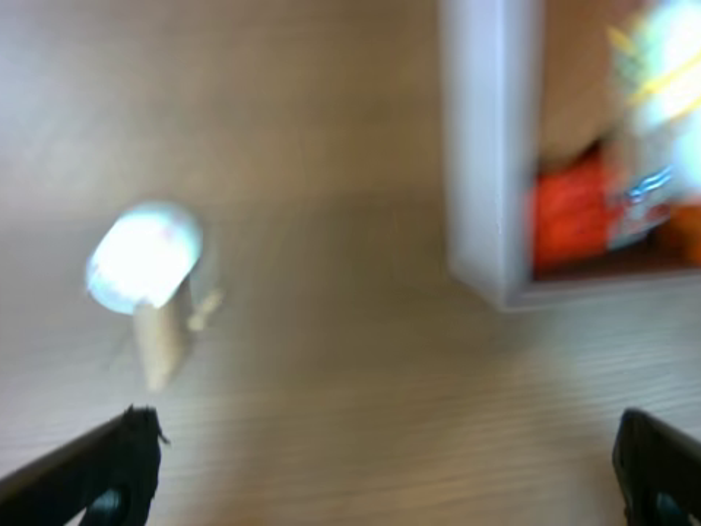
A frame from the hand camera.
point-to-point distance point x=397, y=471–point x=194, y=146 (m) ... 0.270
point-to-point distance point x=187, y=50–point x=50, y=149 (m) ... 0.096
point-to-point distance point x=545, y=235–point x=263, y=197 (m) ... 0.169
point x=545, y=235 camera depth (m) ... 0.251
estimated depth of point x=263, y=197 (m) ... 0.300
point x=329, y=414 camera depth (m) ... 0.341
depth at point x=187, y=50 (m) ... 0.276
